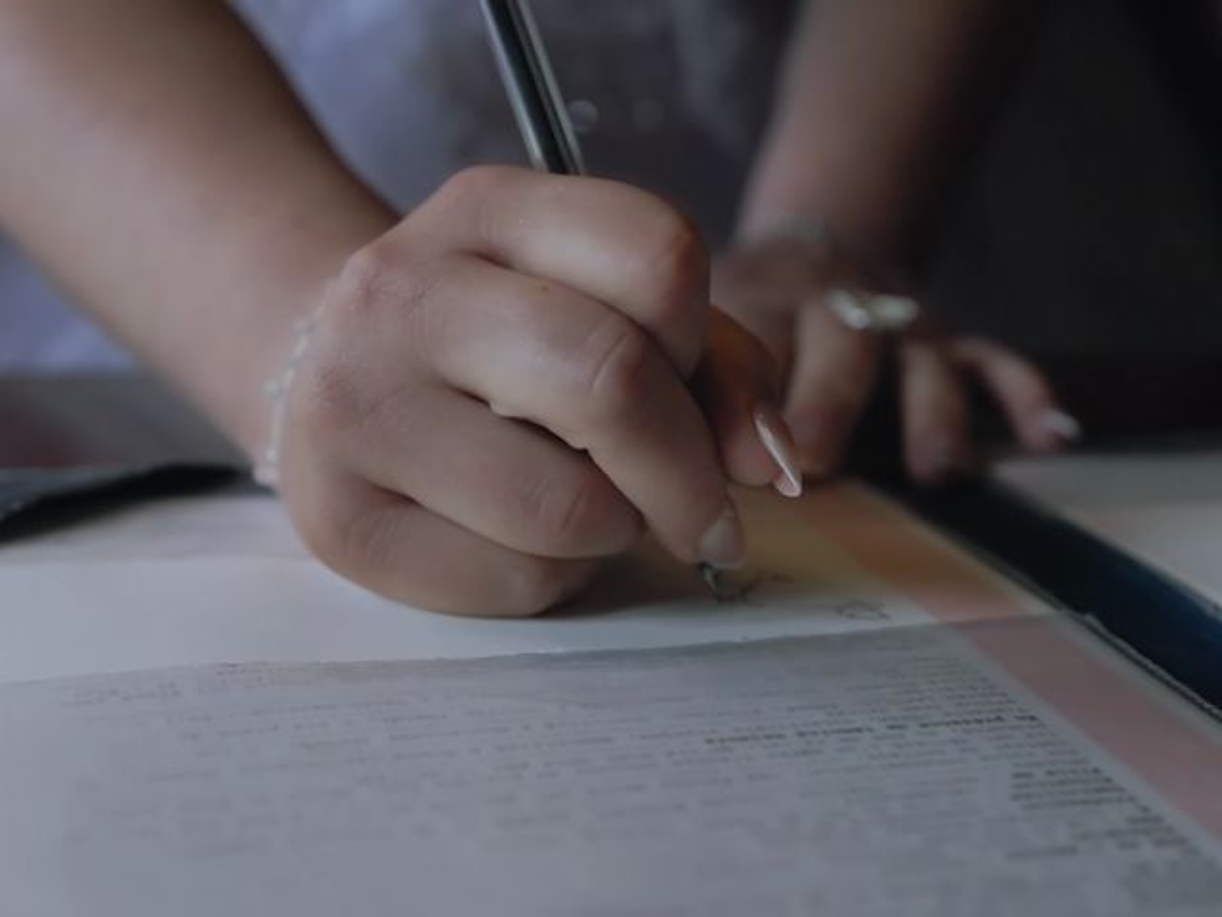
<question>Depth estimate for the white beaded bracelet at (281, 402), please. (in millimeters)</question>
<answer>Maybe 412 mm.</answer>
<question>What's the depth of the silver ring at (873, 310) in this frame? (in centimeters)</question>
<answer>Somewhere near 54.0 cm.</answer>
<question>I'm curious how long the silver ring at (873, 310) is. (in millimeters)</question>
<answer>Somewhere around 22 mm.</answer>
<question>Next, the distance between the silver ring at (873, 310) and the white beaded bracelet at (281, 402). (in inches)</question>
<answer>I'd say 7.1 in.</answer>
